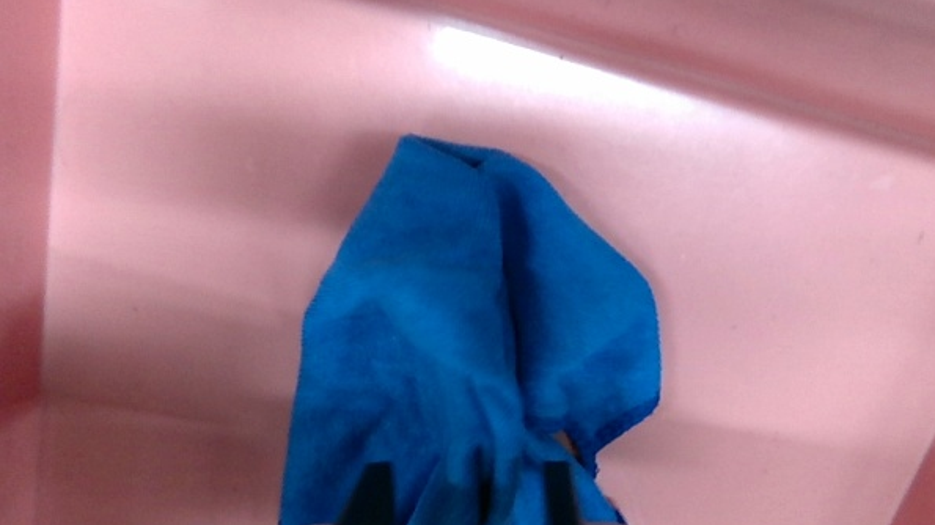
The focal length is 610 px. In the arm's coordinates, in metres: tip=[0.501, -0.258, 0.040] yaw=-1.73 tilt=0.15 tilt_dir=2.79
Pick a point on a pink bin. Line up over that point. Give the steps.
Pink bin: at (762, 96)
Spot straight below the gripper: (466, 494)
Offset right in the image ≈ 0.083 m
Offset up in the image ≈ 0.103 m
Image right, in the arm's axes = (cos(yaw), sin(yaw)) = (cos(-1.73), sin(-1.73)) = (-0.159, -0.987)
Image up, in the arm's axes = (-sin(yaw), cos(yaw)) = (0.987, -0.159)
Move = offset right × image right + offset up × image up = 0.083 × (-0.159, -0.987) + 0.103 × (0.987, -0.159) = (0.088, -0.098) m
Goal = tip + move = (0.501, -0.258) + (0.088, -0.098) = (0.589, -0.356) m
Distance to move = √(0.088² + (-0.098)²) = 0.132 m
Lined up already (within 0.02 m)? 0.132 ≥ 0.02, so no
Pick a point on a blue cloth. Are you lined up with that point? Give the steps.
Blue cloth: at (476, 326)
Spot straight below the gripper: (466, 494)
Offset right in the image ≈ 0.004 m
Offset up in the image ≈ 0.046 m
Image right, in the arm's axes = (cos(yaw), sin(yaw)) = (cos(-1.73), sin(-1.73)) = (-0.159, -0.987)
Image up, in the arm's axes = (-sin(yaw), cos(yaw)) = (0.987, -0.159)
Move = offset right × image right + offset up × image up = 0.004 × (-0.159, -0.987) + 0.046 × (0.987, -0.159) = (0.045, -0.011) m
Goal = tip + move = (0.501, -0.258) + (0.045, -0.011) = (0.546, -0.269) m
Distance to move = √(0.045² + (-0.011)²) = 0.046 m
Lined up (within 0.02 m)? 0.046 ≥ 0.02, so no
